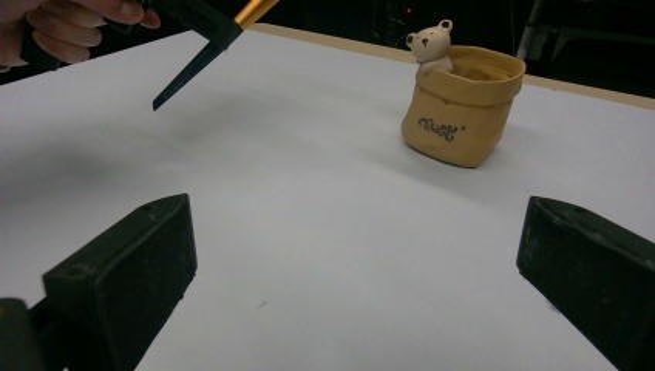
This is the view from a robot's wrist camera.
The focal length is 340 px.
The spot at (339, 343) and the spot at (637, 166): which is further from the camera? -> the spot at (637, 166)
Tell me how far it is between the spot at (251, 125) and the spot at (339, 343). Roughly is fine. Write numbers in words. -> twenty-four centimetres
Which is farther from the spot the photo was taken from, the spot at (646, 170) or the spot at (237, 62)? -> the spot at (237, 62)
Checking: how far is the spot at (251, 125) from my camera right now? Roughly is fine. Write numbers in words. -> thirty-five centimetres
